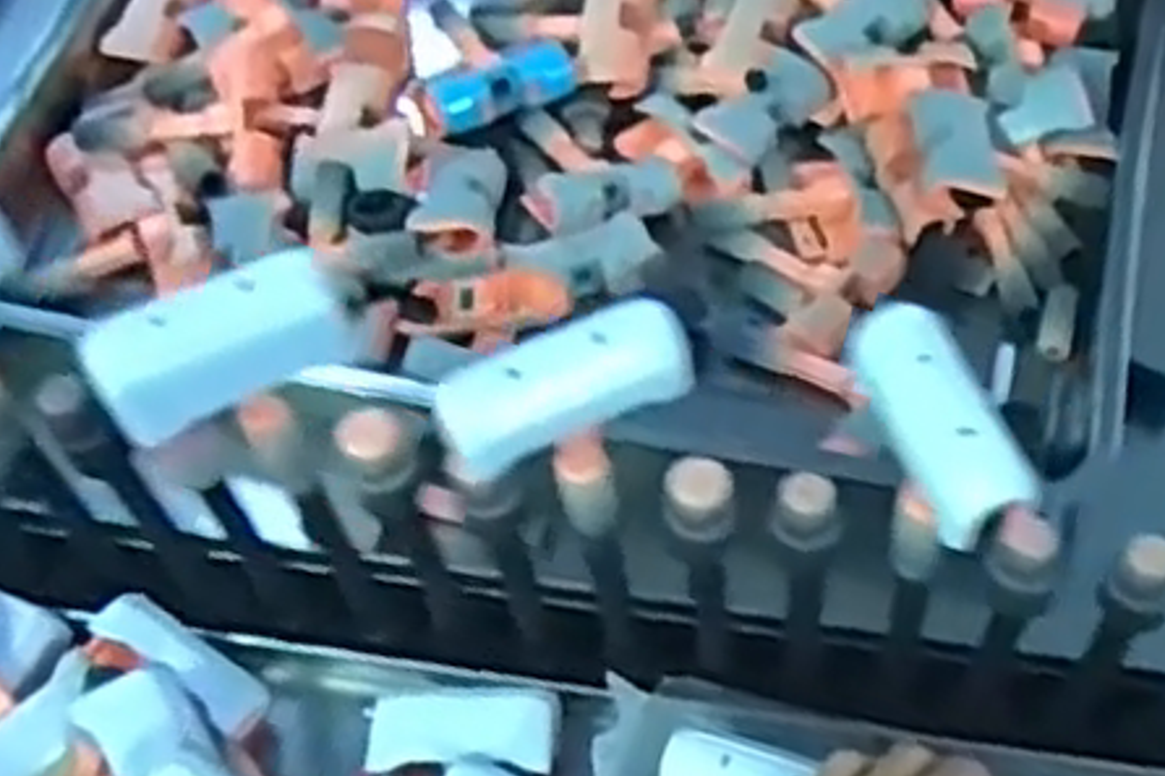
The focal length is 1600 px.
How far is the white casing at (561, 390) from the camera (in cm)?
50.0
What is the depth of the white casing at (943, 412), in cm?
48.5
